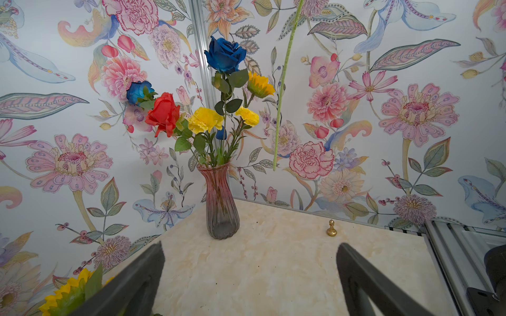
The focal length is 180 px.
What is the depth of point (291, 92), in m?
0.616
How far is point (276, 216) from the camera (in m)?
0.609
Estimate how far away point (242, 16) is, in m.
0.641
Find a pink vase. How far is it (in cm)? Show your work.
Location: (220, 202)
Edge pixels: (214, 167), (225, 238)
Size in pixels = sqrt((225 - 214)^2 + (238 - 167)^2) = 72 px
Actual size ≈ 20.6 cm
Depth = focal length * actual size / size in pixels = 180 * 20.6 / 72 = 51.5 cm
